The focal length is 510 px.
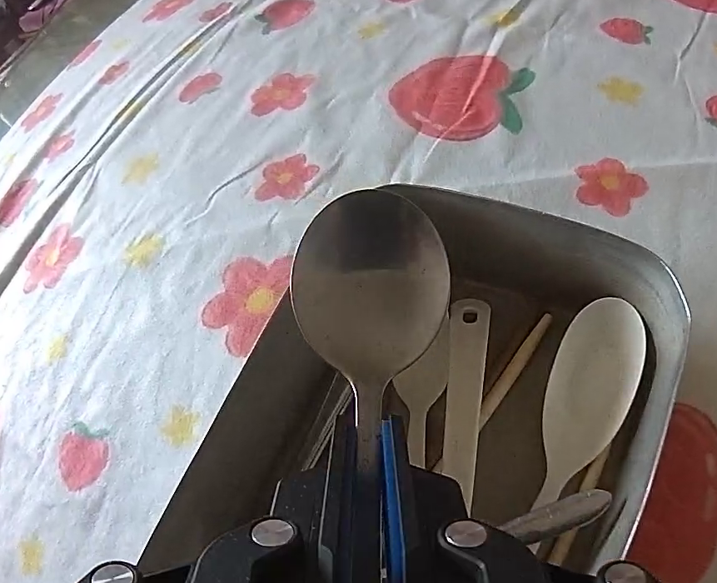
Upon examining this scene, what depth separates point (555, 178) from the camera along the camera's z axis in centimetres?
22.8

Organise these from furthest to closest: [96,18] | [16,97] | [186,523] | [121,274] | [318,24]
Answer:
[96,18] → [16,97] → [318,24] → [121,274] → [186,523]

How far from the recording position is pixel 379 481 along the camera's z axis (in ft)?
0.34

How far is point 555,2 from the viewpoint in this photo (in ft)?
1.01

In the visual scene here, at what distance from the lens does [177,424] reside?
21.1cm

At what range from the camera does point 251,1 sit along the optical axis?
1.346ft

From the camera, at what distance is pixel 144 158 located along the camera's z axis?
1.052 ft

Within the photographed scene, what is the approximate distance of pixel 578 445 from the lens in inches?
6.17

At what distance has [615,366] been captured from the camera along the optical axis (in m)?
0.16

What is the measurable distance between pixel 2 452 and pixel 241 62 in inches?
12.23

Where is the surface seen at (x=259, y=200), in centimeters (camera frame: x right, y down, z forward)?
(-5.3, -4.9, 26.7)

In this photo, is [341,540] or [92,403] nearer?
[341,540]

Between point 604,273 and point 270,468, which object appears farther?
point 270,468

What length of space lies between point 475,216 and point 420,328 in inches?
2.28

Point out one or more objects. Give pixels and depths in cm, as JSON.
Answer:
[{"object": "steel tray", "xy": [662, 321], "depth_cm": 14.1}, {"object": "large metal spoon", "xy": [370, 287], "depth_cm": 13.2}, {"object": "white spatula", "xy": [466, 379], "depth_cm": 17.6}]

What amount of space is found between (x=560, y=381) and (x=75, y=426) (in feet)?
0.73

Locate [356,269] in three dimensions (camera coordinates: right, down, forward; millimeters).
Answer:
(0, -6, 133)

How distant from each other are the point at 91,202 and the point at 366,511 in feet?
0.99
